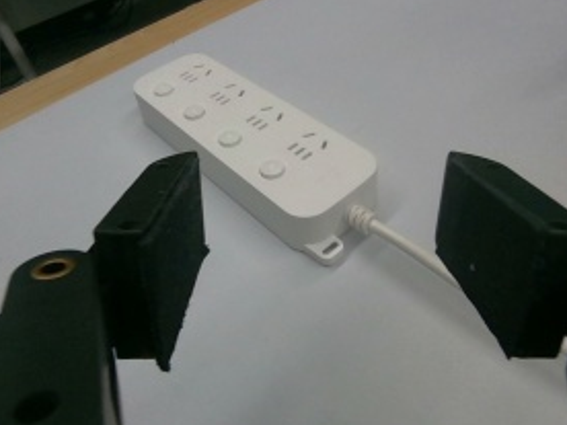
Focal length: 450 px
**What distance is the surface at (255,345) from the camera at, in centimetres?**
23.0

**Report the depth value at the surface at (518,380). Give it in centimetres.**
20.4

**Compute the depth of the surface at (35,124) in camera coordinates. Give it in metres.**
0.375

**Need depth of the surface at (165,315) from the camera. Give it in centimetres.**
8.5

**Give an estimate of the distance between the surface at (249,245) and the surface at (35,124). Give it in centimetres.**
23.4

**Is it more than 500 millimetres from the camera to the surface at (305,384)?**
no

